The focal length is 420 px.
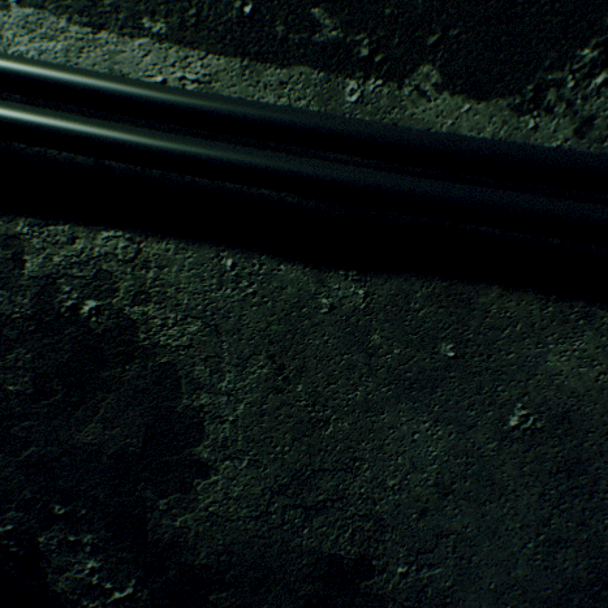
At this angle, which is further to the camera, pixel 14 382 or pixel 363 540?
pixel 14 382

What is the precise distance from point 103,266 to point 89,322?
0.12m

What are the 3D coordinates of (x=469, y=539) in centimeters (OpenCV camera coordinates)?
(36, 51, 83)

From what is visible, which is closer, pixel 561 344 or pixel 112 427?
pixel 561 344

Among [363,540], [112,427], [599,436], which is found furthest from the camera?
[112,427]

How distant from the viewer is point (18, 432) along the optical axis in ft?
3.09

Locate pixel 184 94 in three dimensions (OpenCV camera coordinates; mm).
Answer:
(-218, -384, 844)

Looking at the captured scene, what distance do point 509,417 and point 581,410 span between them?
14 centimetres

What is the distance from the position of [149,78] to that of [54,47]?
7.3 inches

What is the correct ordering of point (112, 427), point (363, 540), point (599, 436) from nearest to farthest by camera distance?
point (599, 436)
point (363, 540)
point (112, 427)

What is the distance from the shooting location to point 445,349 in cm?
84

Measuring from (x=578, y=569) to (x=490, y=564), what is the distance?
0.60 feet

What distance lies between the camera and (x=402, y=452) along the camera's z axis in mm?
854

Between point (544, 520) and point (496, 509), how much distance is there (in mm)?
102

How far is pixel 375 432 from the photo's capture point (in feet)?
2.84

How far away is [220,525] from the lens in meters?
0.91

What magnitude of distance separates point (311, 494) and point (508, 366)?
0.51 metres

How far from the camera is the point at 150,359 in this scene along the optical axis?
36.1 inches

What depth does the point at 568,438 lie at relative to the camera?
0.79 metres

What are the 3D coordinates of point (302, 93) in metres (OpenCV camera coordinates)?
(0.00, -0.41, 0.88)

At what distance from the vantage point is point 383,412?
0.86 meters

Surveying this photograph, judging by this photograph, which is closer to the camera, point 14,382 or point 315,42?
point 315,42

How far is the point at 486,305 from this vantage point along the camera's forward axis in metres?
0.82
